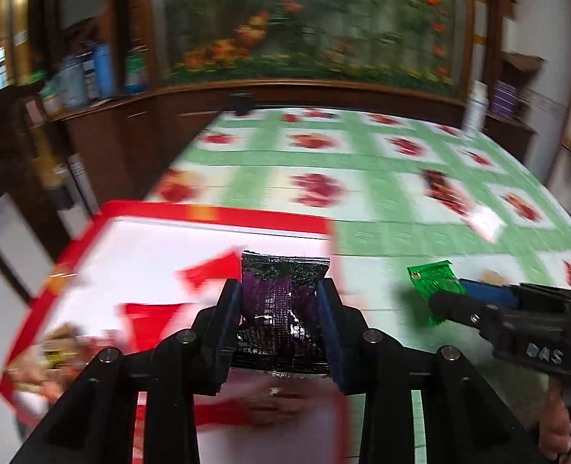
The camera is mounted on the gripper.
Input: which is deeper the dark purple packet or point 353,295
Output: point 353,295
Input: Locate the red box and estimate the distance from the camera (meters).
Output: 213,215, 0.27 m
Input: Locate the green table and estimate the distance from the camera (meters).
Output: 398,236, 0.29 m
